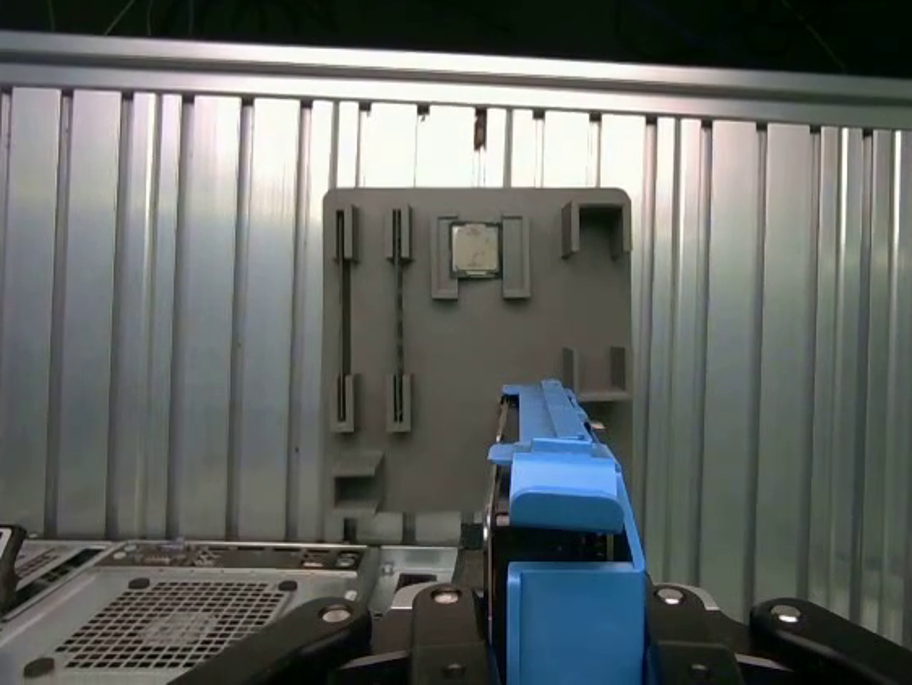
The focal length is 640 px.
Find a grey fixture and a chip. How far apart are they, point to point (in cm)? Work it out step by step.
Grey fixture: at (476, 375), depth ≈ 43.1 cm
Chip: at (473, 250), depth ≈ 42.5 cm
Gap across the image ≈ 8.3 cm
Depth gap = 43.1 - 42.5 = 0.6 cm
Distance = √(gap across the image² + depth gap²) = √(8.3² + 0.6²) = 8.3 cm
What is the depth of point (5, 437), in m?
0.421
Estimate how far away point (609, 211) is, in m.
0.415
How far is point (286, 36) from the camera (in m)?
1.255
